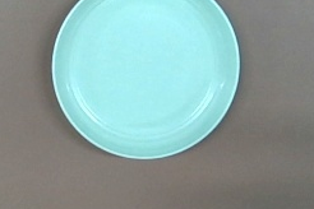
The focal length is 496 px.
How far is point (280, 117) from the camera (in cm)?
55.8
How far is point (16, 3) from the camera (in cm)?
53.2
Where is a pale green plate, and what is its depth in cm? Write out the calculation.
Pixel: (144, 67)
Endpoints: (51, 65), (240, 65)
Apparent span = 240 - 51 = 189 px
True span: about 19.9 cm
Depth = focal length * true span / apparent span = 496 * 19.9 / 189 = 52.2 cm
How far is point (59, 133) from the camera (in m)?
0.563
